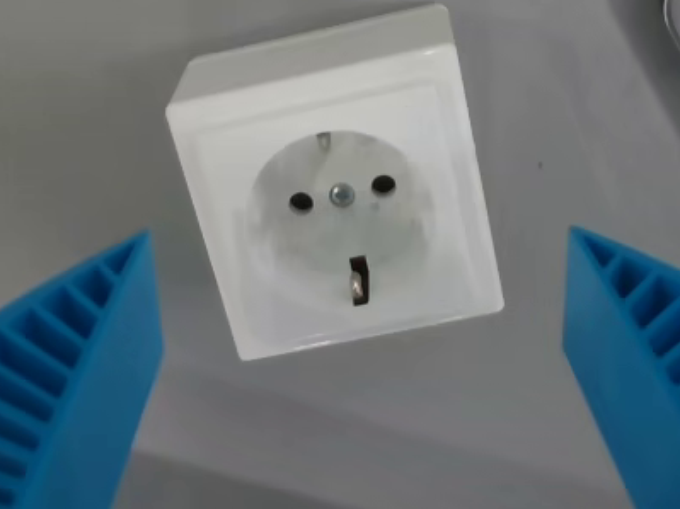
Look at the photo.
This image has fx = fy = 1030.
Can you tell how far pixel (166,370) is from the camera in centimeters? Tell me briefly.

The depth of pixel (166,370) is 29.0 cm.

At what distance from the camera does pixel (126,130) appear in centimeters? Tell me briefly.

The z-distance from the camera to pixel (126,130) is 26.3 cm.

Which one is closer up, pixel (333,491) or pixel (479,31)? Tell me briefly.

Checking pixel (333,491) against pixel (479,31), the one with less depth is pixel (479,31).

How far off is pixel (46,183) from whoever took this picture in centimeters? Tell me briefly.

The distance between the lens and pixel (46,183) is 27.0 cm.

